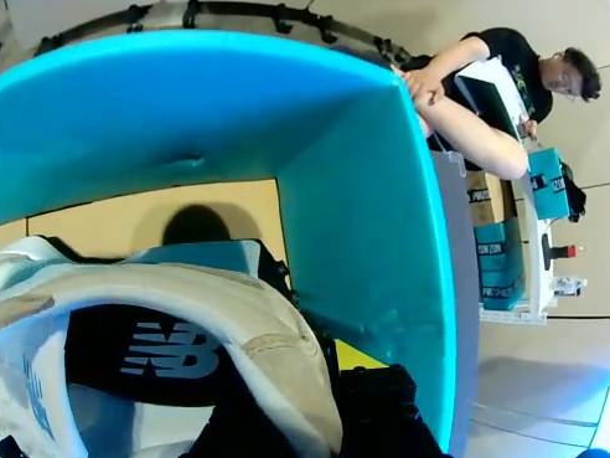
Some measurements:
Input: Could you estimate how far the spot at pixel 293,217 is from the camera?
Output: 18.2 centimetres
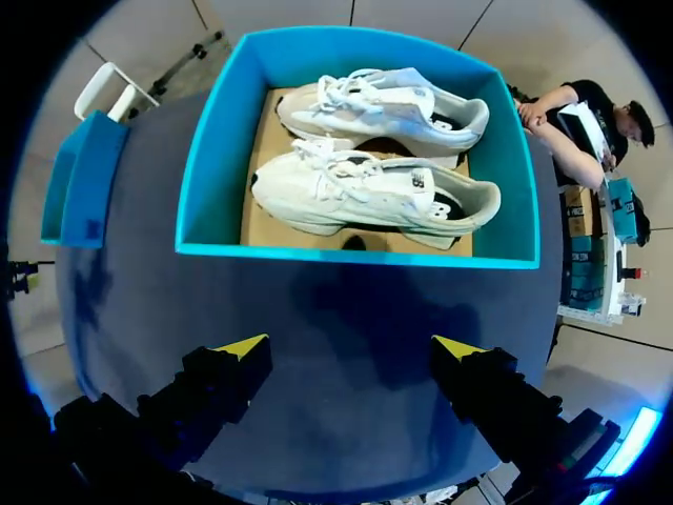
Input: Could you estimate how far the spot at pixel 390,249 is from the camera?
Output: 30.8 centimetres
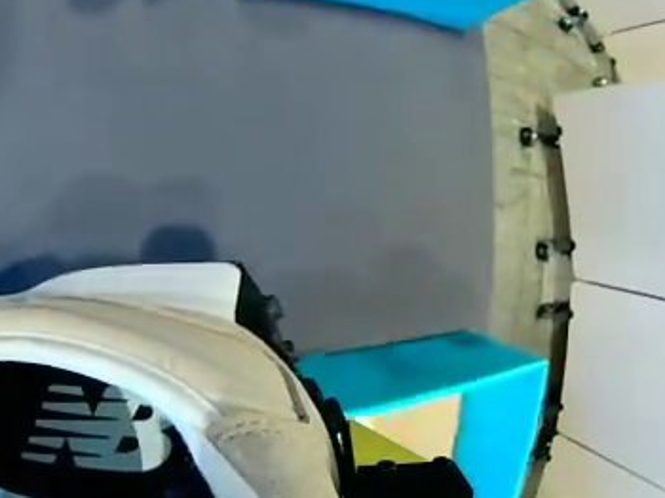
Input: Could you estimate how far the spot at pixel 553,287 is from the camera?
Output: 168.6 centimetres
